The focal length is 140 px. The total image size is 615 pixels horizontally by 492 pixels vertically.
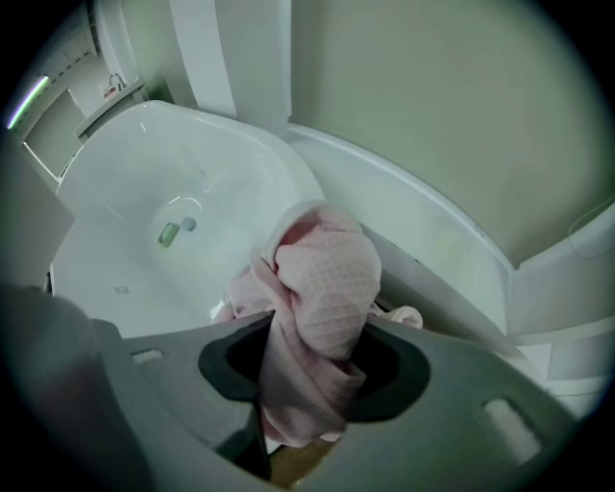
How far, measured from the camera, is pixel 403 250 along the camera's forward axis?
26.0cm

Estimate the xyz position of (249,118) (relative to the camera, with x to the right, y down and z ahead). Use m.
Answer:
(-0.140, -0.284, 0.262)

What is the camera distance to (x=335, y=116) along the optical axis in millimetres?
298

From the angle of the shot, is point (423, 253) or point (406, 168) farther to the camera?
point (406, 168)

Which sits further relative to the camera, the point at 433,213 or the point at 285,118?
the point at 285,118

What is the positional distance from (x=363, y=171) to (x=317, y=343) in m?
0.373

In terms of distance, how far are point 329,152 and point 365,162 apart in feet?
0.333

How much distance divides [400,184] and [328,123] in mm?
247

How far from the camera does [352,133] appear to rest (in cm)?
31.3

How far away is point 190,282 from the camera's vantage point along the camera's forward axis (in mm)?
472

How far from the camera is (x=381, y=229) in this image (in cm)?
27.7

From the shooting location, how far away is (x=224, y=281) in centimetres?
48.6

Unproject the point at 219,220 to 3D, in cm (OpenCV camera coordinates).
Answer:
(-37.5, -8.7, 54.4)

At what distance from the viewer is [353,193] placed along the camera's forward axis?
0.312 m

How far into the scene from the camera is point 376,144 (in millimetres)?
301

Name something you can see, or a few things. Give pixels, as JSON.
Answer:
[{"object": "cloth", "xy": [327, 278]}]

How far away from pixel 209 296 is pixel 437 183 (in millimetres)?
794
